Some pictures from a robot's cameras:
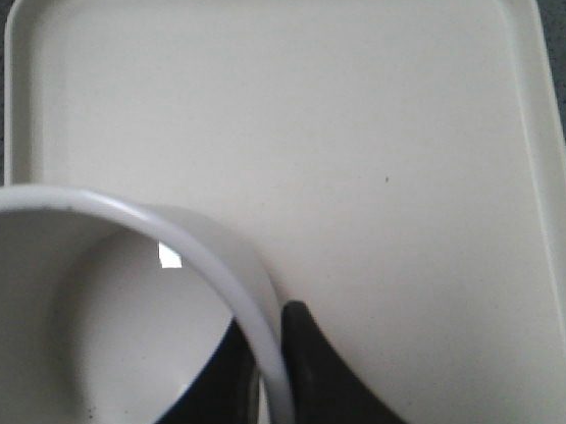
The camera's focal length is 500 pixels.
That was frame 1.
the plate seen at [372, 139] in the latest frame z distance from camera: 0.215 meters
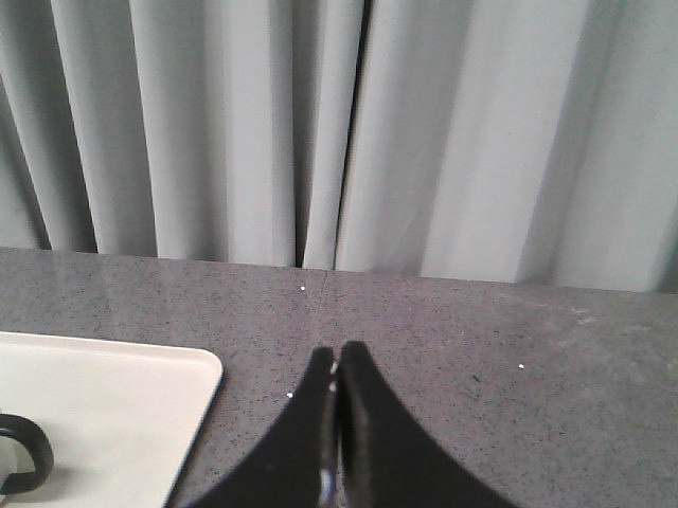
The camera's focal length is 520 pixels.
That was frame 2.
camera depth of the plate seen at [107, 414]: 0.452 meters
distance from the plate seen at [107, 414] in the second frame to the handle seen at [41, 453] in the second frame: 0.092 meters
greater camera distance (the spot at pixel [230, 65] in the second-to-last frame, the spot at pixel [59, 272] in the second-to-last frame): the spot at pixel [230, 65] in the second-to-last frame
